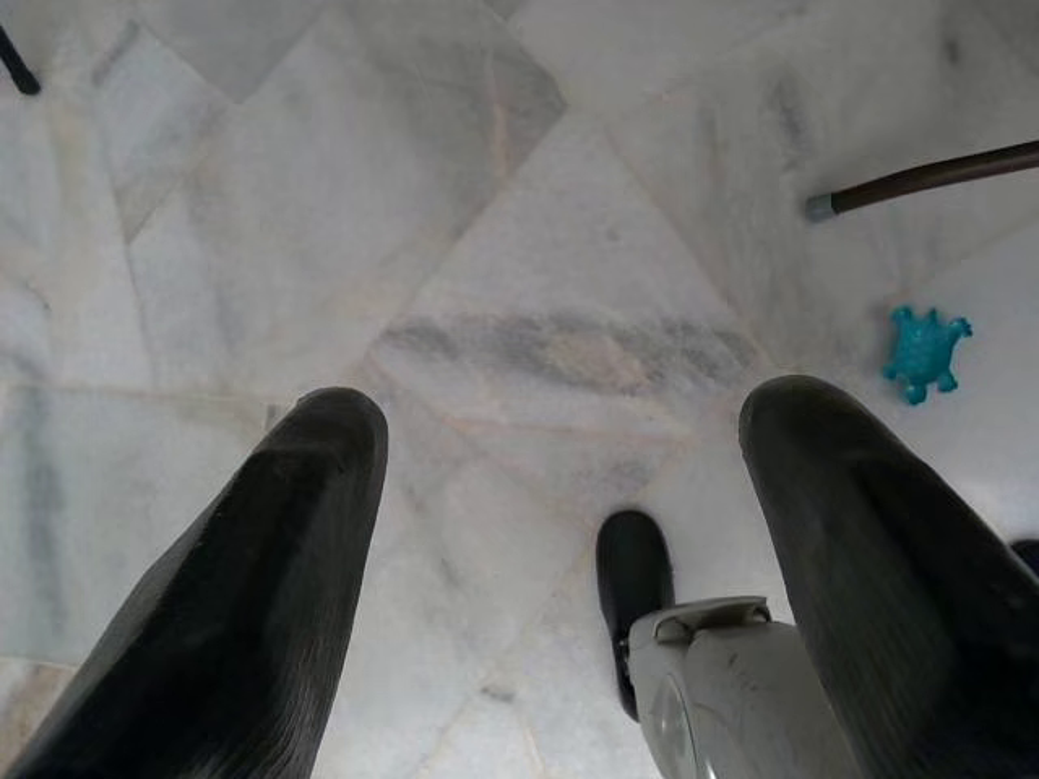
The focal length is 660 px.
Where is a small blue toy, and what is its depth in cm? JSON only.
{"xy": [921, 356], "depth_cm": 60.9}
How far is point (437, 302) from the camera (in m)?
0.700
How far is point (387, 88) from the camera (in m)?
0.740
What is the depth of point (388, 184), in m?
0.726
